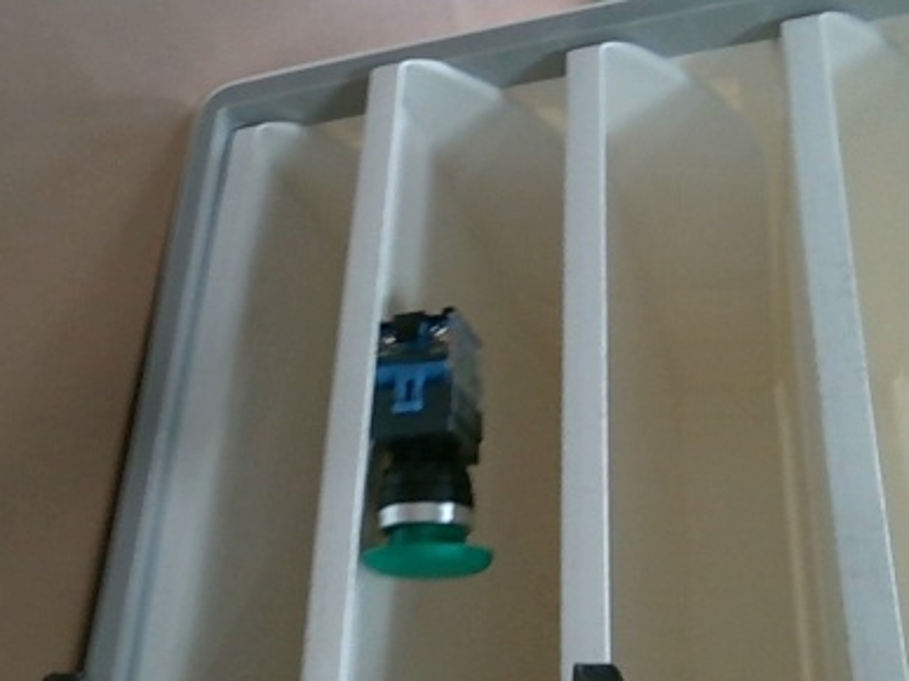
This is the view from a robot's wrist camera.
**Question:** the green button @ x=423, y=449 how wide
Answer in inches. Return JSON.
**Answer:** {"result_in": 1.3}

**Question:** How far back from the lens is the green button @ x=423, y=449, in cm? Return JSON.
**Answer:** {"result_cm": 27.2}

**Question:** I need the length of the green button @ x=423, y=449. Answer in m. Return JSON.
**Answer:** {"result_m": 0.080}

